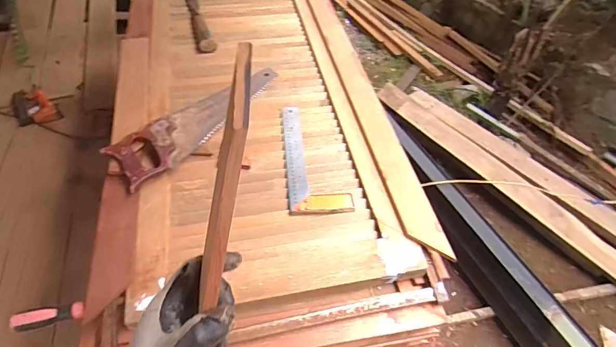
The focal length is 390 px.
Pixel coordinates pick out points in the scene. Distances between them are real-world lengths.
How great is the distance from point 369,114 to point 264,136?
9.62 inches

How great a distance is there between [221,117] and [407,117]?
2.034m

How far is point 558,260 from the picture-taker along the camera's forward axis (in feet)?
7.413

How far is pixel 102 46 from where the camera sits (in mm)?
2138

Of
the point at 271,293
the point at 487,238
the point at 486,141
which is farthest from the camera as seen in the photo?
the point at 486,141

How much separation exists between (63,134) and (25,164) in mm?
203

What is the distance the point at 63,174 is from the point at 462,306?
1.981m

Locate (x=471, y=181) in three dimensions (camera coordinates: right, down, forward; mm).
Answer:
(1001, 49, 2408)

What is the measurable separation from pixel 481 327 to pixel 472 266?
29.5cm

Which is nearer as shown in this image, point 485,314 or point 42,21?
point 485,314

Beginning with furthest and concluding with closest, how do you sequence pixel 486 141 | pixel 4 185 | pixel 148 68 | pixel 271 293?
pixel 486 141
pixel 4 185
pixel 148 68
pixel 271 293

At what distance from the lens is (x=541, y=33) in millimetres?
2405

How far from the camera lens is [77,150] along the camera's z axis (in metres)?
1.671

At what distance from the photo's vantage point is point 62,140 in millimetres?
1719

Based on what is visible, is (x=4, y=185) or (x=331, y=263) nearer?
(x=331, y=263)

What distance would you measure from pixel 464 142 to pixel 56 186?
7.382 feet

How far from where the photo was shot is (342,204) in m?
0.748

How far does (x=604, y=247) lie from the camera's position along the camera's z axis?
218.2 cm

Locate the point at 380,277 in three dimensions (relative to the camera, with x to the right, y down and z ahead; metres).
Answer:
(0.126, 0.180, 0.677)

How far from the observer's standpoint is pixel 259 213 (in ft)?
2.422

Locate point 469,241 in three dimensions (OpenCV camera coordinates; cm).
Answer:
(84.6, 35.4, 205.4)

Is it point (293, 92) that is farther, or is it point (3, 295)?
point (3, 295)

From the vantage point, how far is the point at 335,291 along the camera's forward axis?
0.703 metres
